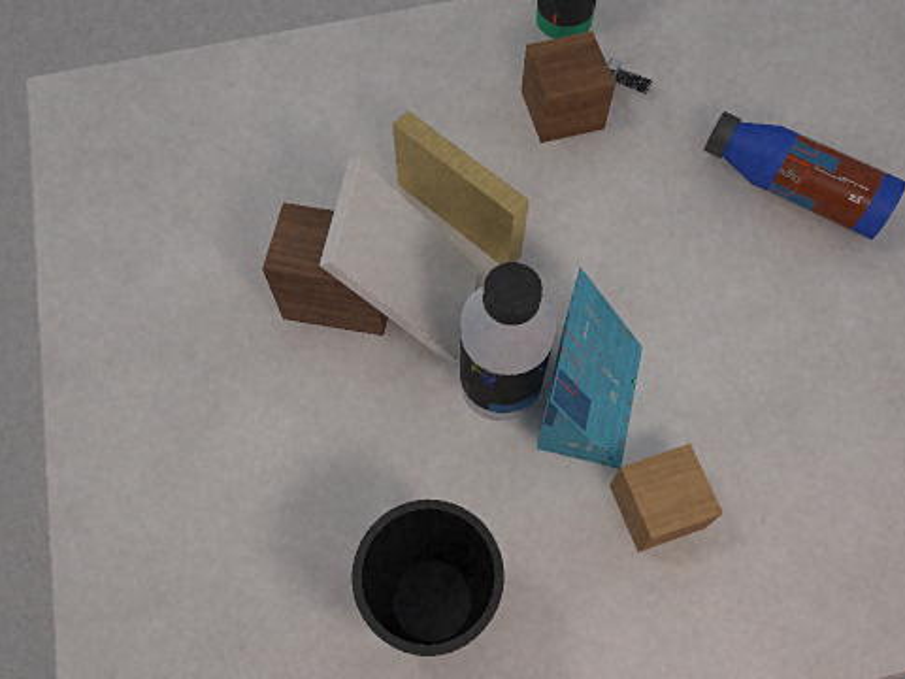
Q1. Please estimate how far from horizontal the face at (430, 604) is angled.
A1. 0°

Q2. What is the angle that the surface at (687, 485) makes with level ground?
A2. 0°

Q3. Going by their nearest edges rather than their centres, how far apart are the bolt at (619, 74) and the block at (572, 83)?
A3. 9 mm

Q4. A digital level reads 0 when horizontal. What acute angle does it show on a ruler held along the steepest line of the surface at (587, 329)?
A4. 58°

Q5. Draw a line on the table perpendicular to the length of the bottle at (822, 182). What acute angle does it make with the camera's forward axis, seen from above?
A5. 31°

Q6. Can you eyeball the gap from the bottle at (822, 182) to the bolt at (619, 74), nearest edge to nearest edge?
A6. 58 mm

